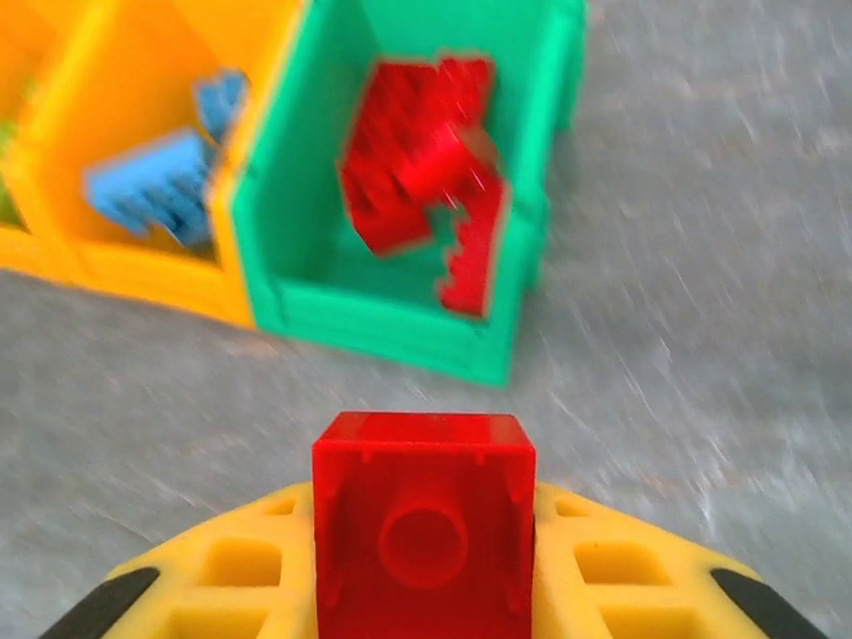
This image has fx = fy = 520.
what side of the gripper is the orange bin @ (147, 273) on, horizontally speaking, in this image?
left
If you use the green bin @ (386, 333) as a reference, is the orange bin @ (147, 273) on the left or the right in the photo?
left
